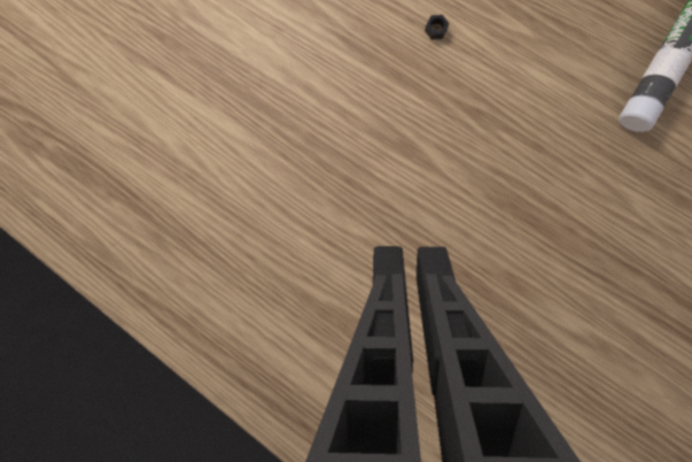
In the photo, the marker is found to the right of the gripper.
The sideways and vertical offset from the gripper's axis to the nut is 3 cm right and 7 cm up.
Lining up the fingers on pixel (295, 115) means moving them 6 cm left and 2 cm up.
